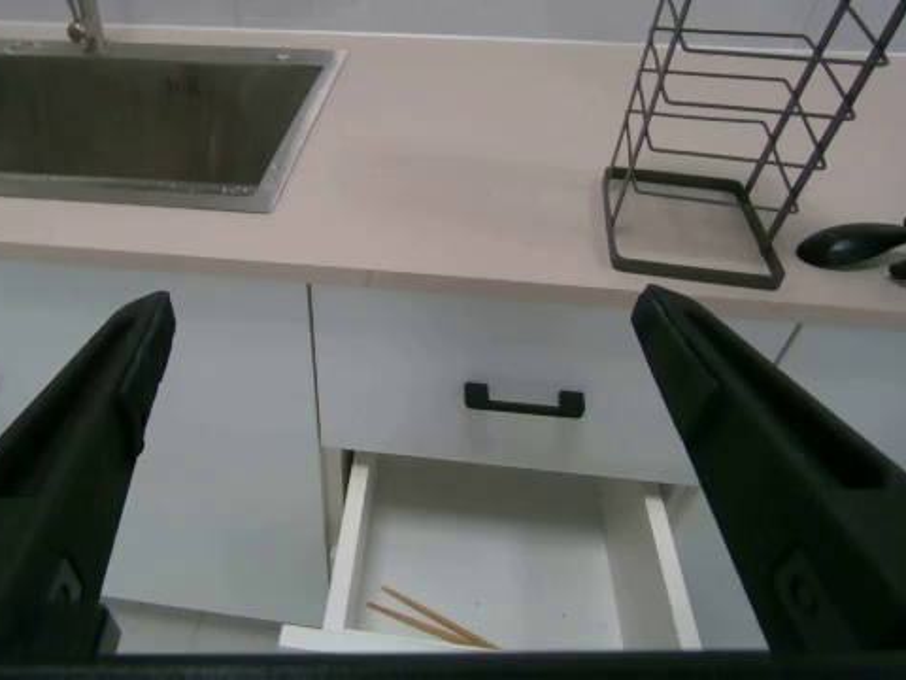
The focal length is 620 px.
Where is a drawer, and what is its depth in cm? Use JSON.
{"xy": [531, 550], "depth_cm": 71.5}
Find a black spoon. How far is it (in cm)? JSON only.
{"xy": [846, 244], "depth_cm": 44.7}
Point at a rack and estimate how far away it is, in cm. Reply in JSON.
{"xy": [737, 114], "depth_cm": 68.6}
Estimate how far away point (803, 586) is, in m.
0.082
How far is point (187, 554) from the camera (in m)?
0.775
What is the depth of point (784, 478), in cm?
8.5
